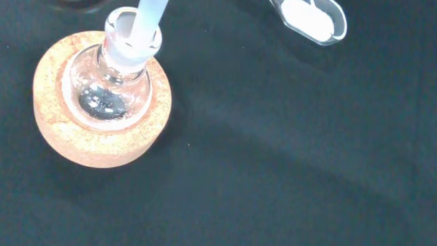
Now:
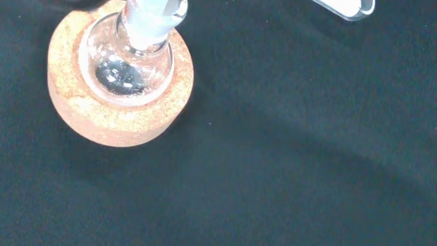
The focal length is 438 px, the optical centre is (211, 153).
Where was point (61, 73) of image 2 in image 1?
[45, 101]
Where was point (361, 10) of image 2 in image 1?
[333, 36]
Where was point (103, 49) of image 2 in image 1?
[84, 78]
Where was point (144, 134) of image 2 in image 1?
[124, 156]
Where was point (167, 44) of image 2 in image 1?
[145, 72]
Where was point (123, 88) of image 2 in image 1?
[104, 113]
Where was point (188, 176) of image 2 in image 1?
[168, 195]
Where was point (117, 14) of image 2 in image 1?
[98, 46]
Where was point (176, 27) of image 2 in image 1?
[154, 56]
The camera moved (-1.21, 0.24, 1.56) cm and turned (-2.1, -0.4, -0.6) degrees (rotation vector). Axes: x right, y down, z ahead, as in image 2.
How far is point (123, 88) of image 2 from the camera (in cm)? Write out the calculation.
In image 1: (104, 113)
Lens distortion: small
Corrected for the turn = (104, 113) rotated by (2.1, 0.4, 0.6) degrees = (107, 96)
Shift in x = 107 - 123 = -16 px
Pixels from centre = 107 - 211 = -104 px
Depth = (focal length * move right - pixels from centre * move ahead) / shift = (438 * (-1.21) - (-104) * 1.56) / (-16) = (-529.98 - (-162.24)) / (-16) = -367.74 / (-16) = 23.0 cm
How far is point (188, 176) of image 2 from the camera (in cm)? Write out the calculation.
In image 1: (168, 195)
Lens distortion: small
Corrected for the turn = (168, 195) rotated by (2.1, 0.4, 0.6) degrees = (171, 178)
Shift in x = 171 - 188 = -17 px
Pixels from centre = 171 - 211 = -40 px
Depth = (focal length * move right - pixels from centre * move ahead) / shift = (438 * (-1.21) - (-40) * 1.56) / (-17) = (-529.98 - (-62.4)) / (-17) = -467.58 / (-17) = 27.5 cm
